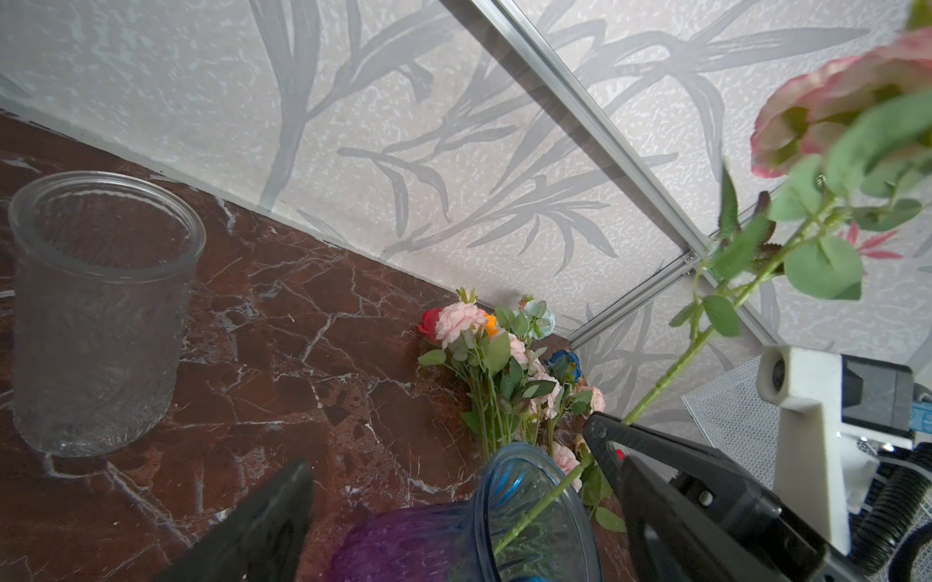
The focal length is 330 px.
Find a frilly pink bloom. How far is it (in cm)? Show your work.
Position in the image: (461, 316)
Endpoints: (435, 333), (479, 308)
Apparent span = √((479 − 435)² + (333 − 308)²) = 51 px
True span ≈ 7.6 cm
Depth = focal length × true span ÷ apparent span = 330 × 7.6 ÷ 51 = 49.2 cm
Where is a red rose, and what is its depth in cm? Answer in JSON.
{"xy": [432, 316], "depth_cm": 53.3}
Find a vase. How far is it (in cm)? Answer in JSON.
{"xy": [108, 235], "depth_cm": 17.3}
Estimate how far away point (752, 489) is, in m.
0.156
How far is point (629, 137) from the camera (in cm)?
54.7
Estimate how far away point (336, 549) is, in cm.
30.9
